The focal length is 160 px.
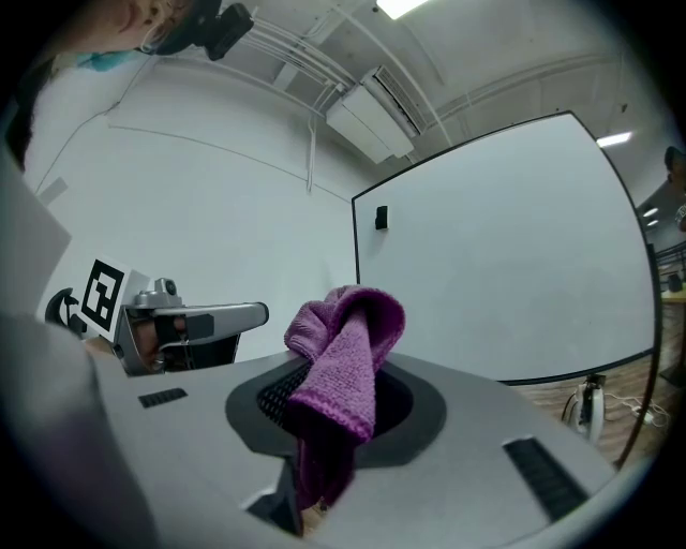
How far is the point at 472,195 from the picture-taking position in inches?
17.71

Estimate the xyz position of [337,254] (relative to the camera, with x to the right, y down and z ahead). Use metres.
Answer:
(-0.044, -0.118, 1.310)

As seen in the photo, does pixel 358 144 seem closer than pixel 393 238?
No

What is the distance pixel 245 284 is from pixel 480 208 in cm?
110.1

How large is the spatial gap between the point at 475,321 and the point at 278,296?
3.098 ft

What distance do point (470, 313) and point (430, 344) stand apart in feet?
0.568

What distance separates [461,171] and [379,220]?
39.1 cm

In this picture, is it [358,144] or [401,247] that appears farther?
[358,144]

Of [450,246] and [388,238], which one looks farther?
[388,238]

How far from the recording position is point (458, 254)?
18.71 inches

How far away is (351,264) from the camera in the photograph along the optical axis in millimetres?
1394

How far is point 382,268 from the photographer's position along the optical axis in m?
0.693

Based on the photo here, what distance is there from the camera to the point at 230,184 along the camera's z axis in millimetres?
819

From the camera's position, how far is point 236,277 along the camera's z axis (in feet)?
2.548

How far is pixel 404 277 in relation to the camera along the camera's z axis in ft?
2.008

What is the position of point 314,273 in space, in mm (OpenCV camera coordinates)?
(-196, 34, 1122)

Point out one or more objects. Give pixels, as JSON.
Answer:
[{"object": "purple cloth", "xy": [341, 360]}, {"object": "whiteboard", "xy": [504, 268]}]

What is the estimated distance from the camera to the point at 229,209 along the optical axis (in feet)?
2.634
